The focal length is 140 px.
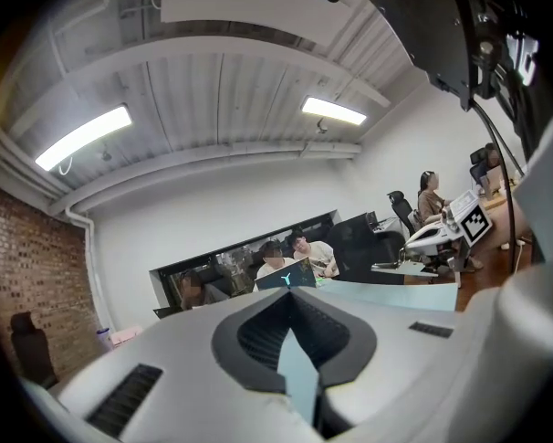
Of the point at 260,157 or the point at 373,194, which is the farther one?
the point at 373,194

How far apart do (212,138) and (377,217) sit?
3064 mm

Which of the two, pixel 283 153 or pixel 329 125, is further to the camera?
pixel 329 125

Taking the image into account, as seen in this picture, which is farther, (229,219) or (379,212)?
(379,212)

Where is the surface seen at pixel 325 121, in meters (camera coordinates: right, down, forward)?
(0.816, -1.679, 1.930)

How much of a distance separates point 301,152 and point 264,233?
1300mm

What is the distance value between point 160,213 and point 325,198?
8.788 ft

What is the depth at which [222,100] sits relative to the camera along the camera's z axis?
1.15 meters

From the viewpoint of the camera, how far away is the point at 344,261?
83.4 centimetres

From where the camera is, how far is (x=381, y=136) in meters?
1.85

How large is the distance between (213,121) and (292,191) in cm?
155.3

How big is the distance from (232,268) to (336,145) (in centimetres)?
252.9

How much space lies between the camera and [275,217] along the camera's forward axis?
208.7 cm

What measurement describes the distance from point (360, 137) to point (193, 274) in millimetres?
3298

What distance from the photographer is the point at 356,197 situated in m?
2.58

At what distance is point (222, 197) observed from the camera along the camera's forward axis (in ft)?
6.18

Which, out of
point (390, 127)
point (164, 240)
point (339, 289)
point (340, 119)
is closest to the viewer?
point (339, 289)

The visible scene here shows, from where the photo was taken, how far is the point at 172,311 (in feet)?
2.37

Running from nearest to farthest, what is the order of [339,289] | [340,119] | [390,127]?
[339,289] < [340,119] < [390,127]

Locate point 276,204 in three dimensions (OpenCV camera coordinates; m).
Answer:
(0.007, -0.273, 2.145)

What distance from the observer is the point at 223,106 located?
1.23m

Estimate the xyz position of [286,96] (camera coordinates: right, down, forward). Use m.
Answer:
(0.133, -1.561, 1.364)

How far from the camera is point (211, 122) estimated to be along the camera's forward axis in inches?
54.35
